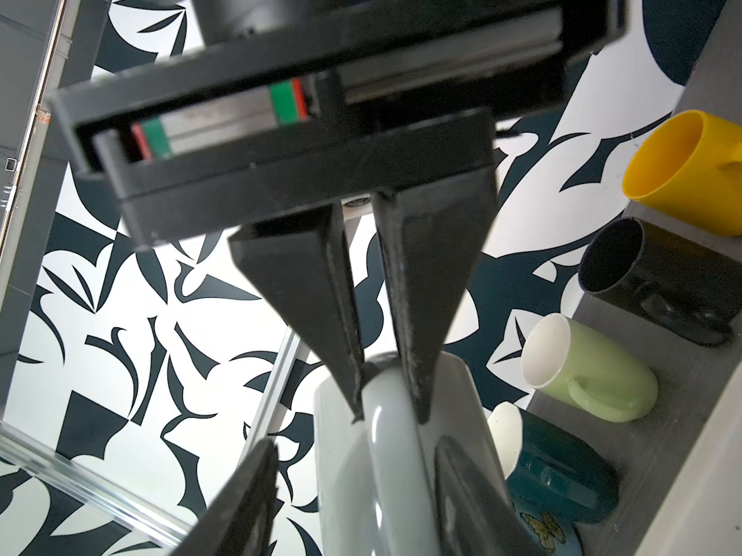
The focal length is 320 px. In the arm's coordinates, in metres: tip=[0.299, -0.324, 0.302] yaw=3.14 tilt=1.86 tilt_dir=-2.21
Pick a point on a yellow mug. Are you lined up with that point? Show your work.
Yellow mug: pixel (706, 173)
Where the gripper would land, going straight down: (371, 470)
Error right in the picture: about 0.281 m
Error up in the picture: about 0.136 m
Picture right, in the arm's axes = (cos(yaw), sin(yaw)) = (cos(3.14), sin(3.14)) = (-1.000, 0.002)
Picture up, in the arm's axes = (-sin(yaw), cos(yaw)) = (-0.002, -1.000)
Move = error right * picture right + error up * picture up = 0.281 * (-1.000, 0.002) + 0.136 * (-0.002, -1.000) = (-0.281, -0.135) m
Goal = tip + move = (0.299, -0.324) + (-0.281, -0.135) = (0.018, -0.459) m
Distance to move = sqrt((-0.281)^2 + (-0.135)^2) = 0.312 m
Lined up (within 0.02 m)? 0.312 >= 0.02, so no
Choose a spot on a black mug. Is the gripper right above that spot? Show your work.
Black mug: pixel (661, 282)
Where the gripper would land, going straight down: (371, 470)
Error right in the picture: about 0.198 m
Error up in the picture: about 0.170 m
Picture right, in the arm's axes = (cos(yaw), sin(yaw)) = (cos(3.14), sin(3.14)) = (-1.000, 0.002)
Picture up, in the arm's axes = (-sin(yaw), cos(yaw)) = (-0.002, -1.000)
Move = error right * picture right + error up * picture up = 0.198 * (-1.000, 0.002) + 0.170 * (-0.002, -1.000) = (-0.198, -0.170) m
Goal = tip + move = (0.299, -0.324) + (-0.198, -0.170) = (0.101, -0.494) m
Distance to move = sqrt((-0.198)^2 + (-0.170)^2) = 0.261 m
Lined up (within 0.02 m)? 0.261 >= 0.02, so no
